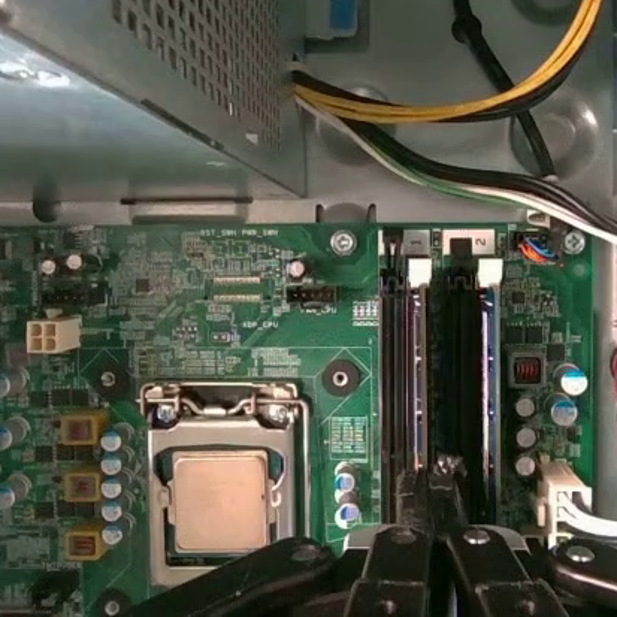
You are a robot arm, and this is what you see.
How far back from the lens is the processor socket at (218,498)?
18.4 centimeters
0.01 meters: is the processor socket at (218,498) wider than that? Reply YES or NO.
YES
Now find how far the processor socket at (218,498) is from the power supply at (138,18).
15.4 centimeters
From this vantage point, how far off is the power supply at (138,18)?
7.2 centimeters
